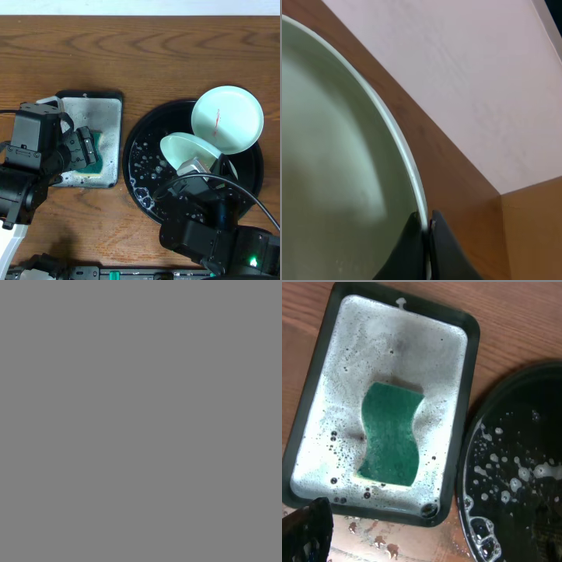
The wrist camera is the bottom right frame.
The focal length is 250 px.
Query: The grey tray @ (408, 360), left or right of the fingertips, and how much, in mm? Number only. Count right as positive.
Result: -33
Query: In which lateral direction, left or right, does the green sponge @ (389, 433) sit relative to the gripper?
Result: left
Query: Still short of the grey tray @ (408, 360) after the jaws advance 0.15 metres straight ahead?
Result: yes
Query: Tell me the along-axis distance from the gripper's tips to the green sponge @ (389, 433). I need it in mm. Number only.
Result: 184
